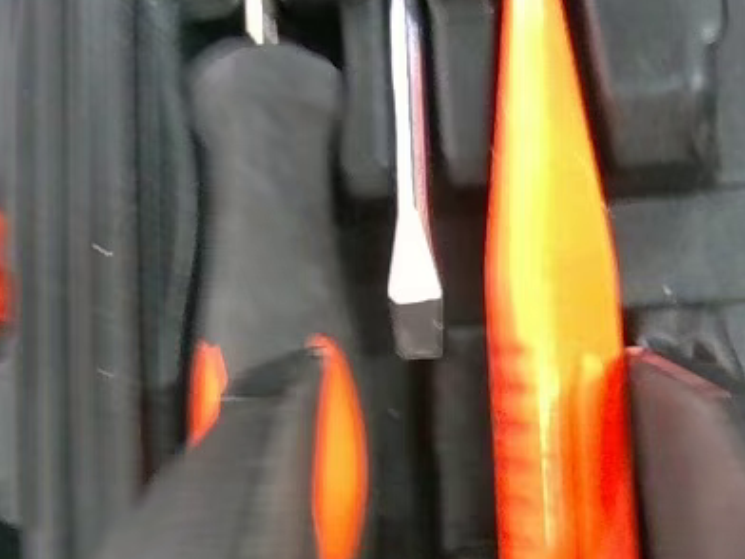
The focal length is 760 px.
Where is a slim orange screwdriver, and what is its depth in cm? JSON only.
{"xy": [559, 445], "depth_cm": 9.6}
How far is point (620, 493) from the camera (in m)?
0.097
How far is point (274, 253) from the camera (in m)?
0.112
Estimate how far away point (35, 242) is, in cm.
11.4
